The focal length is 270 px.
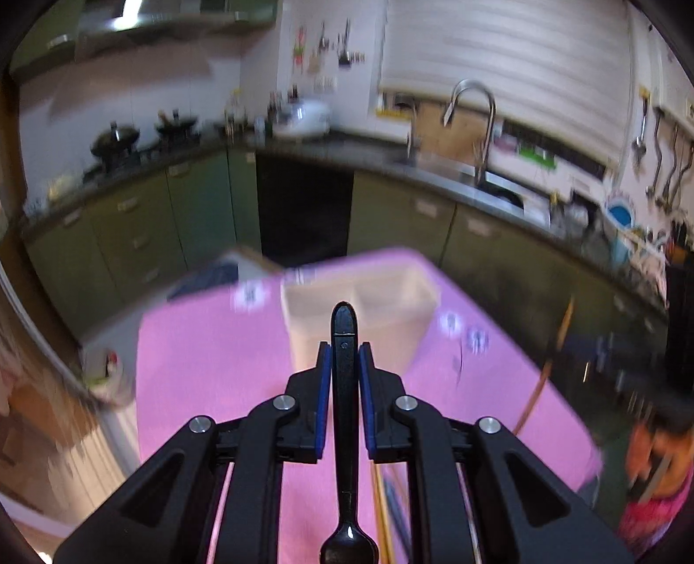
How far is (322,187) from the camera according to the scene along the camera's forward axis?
109.7 cm

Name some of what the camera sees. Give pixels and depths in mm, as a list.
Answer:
- black spoon [346, 436]: 103 mm

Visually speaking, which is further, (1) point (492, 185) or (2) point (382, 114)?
(2) point (382, 114)

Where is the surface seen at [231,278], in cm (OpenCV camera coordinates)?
(-72.4, -2.3, 159.7)

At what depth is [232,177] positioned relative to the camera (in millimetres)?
1439

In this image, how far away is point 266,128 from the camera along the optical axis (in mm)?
1599

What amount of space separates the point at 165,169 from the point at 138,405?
128.3 cm

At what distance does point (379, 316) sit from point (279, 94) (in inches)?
74.67

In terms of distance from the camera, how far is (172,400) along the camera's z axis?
0.280 metres

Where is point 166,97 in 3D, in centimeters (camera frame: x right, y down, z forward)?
(-121.4, -125.6, 120.3)

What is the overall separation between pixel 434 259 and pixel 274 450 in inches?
37.75

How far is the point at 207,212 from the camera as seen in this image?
4.739ft

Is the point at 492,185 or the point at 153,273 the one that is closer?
the point at 492,185

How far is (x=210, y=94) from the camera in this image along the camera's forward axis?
1.466m

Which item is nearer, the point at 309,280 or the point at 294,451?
the point at 294,451

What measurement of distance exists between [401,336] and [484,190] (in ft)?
3.038

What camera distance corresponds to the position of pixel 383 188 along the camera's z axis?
933 mm

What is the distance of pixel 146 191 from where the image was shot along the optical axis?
1039 mm
